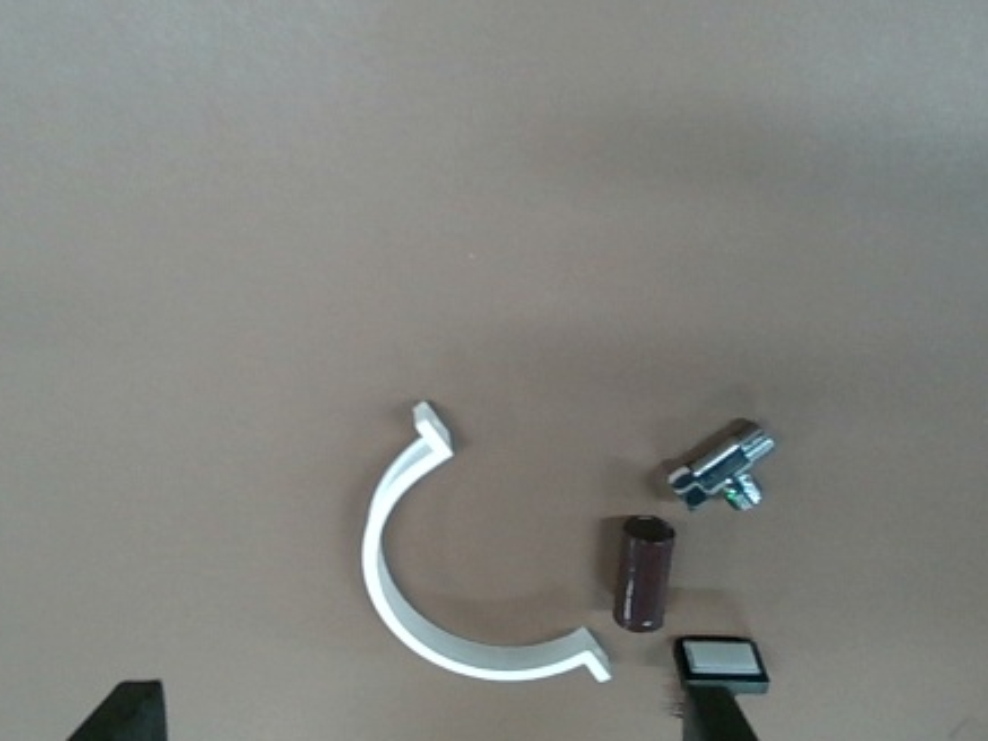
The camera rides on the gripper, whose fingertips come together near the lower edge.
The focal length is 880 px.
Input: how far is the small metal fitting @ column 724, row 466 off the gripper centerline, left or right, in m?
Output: 0.141 metres to the right
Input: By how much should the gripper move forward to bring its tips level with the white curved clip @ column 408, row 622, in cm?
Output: ~33.4 centimetres
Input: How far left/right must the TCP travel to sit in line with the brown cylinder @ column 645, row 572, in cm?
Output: 10.2 centimetres to the right
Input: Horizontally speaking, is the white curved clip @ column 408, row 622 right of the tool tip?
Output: No
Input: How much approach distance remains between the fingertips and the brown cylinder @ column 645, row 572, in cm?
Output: ~31.8 centimetres
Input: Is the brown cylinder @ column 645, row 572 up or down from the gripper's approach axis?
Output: Down
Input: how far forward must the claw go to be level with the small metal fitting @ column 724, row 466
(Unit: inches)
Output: ~12.1 inches
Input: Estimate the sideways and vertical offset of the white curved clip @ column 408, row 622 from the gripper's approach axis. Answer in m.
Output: 0.032 metres to the left, 0.094 metres down
